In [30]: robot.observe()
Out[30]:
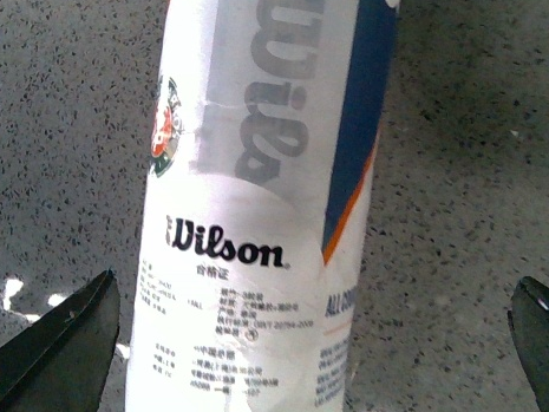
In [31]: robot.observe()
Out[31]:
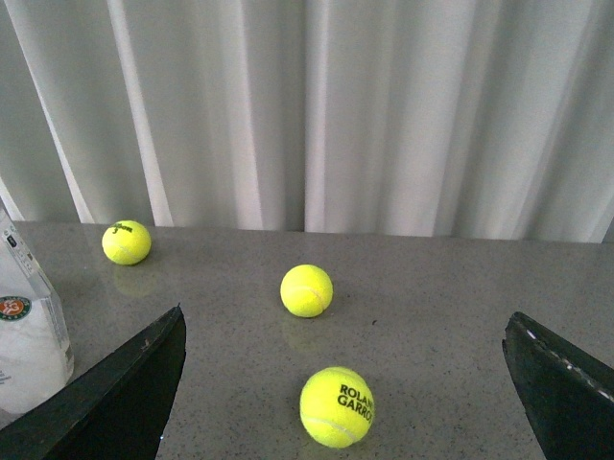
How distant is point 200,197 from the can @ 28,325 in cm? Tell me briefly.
Straight-line distance, the can @ 28,325 to point 200,197: 40.2 cm.
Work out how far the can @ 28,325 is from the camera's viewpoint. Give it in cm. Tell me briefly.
The camera is separated from the can @ 28,325 by 33.6 cm.
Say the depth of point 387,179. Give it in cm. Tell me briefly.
The camera is separated from point 387,179 by 67.3 cm.
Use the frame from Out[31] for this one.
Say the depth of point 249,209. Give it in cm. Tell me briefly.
The range from the camera to point 249,209 is 69.3 cm.
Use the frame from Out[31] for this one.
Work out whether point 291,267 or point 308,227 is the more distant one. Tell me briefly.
Between point 308,227 and point 291,267, the one that lies farther from the camera is point 308,227.
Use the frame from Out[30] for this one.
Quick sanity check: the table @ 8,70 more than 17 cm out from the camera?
yes
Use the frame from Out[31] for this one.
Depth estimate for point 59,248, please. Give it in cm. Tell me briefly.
The depth of point 59,248 is 64.4 cm.
